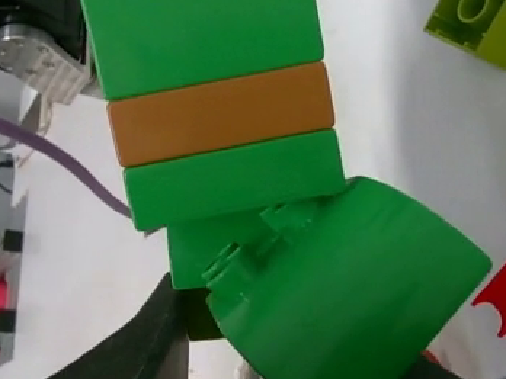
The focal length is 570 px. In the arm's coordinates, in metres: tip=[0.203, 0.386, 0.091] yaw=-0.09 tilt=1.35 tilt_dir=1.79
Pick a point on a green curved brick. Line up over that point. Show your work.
Green curved brick: at (352, 279)
Where the gripper would land: (485, 320)
Error right in the image ~ 0.069 m (as if seen from straight overhead; perspective puts the point's pixel left of the landing spot)
Error up in the image ~ -0.014 m (as if seen from straight overhead; perspective puts the point's pixel above the landing spot)
Image right, in the arm's axes = (cos(yaw), sin(yaw)) = (cos(-0.09), sin(-0.09)) = (0.996, -0.090)
Image up, in the arm's axes = (-sin(yaw), cos(yaw)) = (0.090, 0.996)
Move = error right * image right + error up * image up = 0.069 * (0.996, -0.090) + (-0.014) * (0.090, 0.996) = (0.067, -0.020) m
Target = tip + move = (0.203, 0.386) + (0.067, -0.020) = (0.270, 0.366) m
Length of the move = sqrt(0.067**2 + (-0.020)**2) = 0.070 m
Lined up before the move (within 0.02 m)? 0.070 >= 0.02, so no
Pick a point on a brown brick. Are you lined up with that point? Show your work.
Brown brick: at (285, 102)
Where the gripper would land: (485, 320)
Error right in the image ~ 0.065 m (as if seen from straight overhead; perspective puts the point's pixel left of the landing spot)
Error up in the image ~ 0.011 m
Image right, in the arm's axes = (cos(yaw), sin(yaw)) = (cos(-0.09), sin(-0.09)) = (0.996, -0.090)
Image up, in the arm's axes = (-sin(yaw), cos(yaw)) = (0.090, 0.996)
Move = error right * image right + error up * image up = 0.065 * (0.996, -0.090) + 0.011 * (0.090, 0.996) = (0.066, 0.005) m
Target = tip + move = (0.203, 0.386) + (0.066, 0.005) = (0.269, 0.391) m
Length of the move = sqrt(0.066**2 + 0.005**2) = 0.066 m
Lined up (within 0.02 m)? 0.066 >= 0.02, so no
